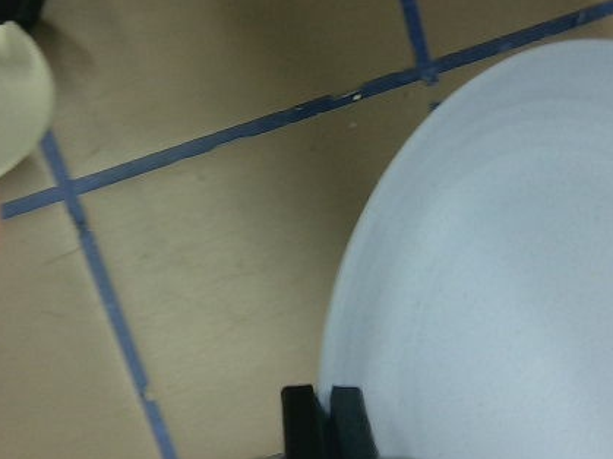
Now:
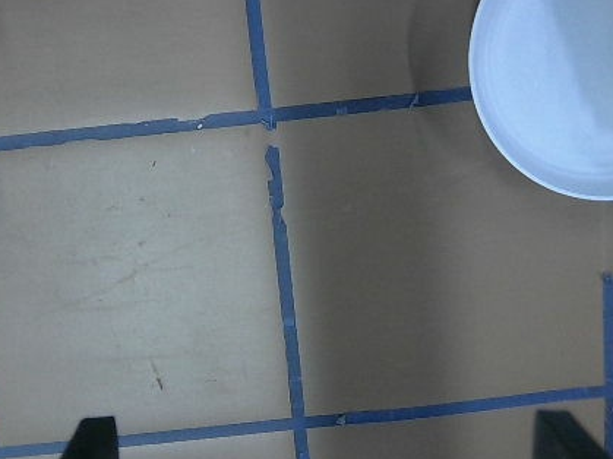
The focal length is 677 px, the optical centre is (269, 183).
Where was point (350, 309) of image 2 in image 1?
hidden
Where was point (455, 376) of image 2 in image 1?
hidden
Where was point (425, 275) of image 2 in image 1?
hidden
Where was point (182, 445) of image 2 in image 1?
hidden
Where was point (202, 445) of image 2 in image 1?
hidden
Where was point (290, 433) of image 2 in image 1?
hidden
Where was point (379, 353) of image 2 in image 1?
hidden
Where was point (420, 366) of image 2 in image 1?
hidden
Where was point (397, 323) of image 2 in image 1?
hidden
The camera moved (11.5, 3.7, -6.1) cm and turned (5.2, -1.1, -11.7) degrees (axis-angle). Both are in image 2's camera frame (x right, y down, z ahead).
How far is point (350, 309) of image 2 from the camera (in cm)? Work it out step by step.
Match in image 1: hidden, so can't triangulate
Depth by eye ≈ 51.0 cm
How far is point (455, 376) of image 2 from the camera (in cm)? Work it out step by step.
Match in image 1: hidden, so can't triangulate
Depth by eye ≈ 52.1 cm
